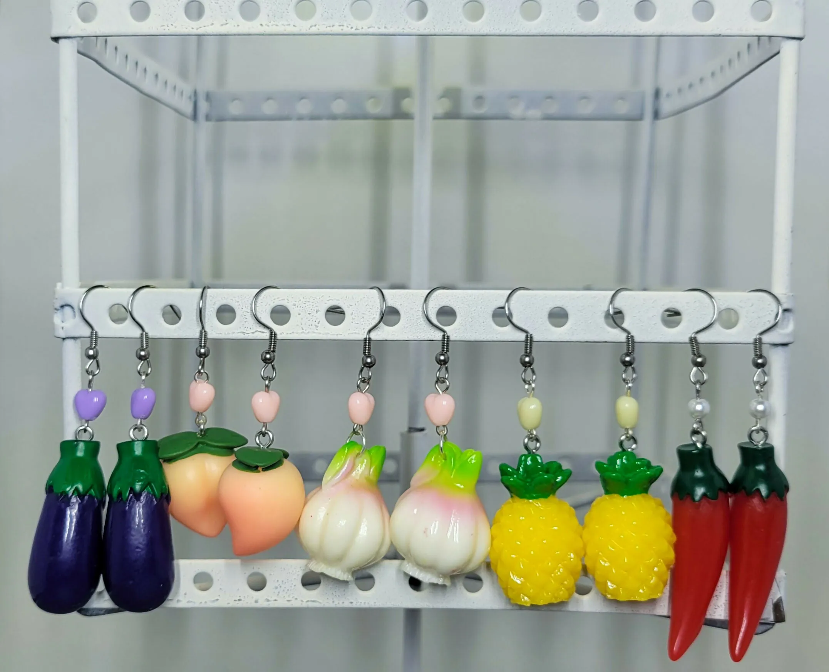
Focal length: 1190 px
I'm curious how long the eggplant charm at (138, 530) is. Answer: 3.8 cm
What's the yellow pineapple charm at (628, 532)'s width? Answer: 2.0 cm
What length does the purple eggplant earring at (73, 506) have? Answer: 7.4 cm
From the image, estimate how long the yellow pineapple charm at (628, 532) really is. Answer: 3.3 cm
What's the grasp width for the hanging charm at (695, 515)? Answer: 1.2 cm
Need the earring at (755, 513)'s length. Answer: 8.4 cm
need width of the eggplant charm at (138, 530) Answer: 1.5 cm
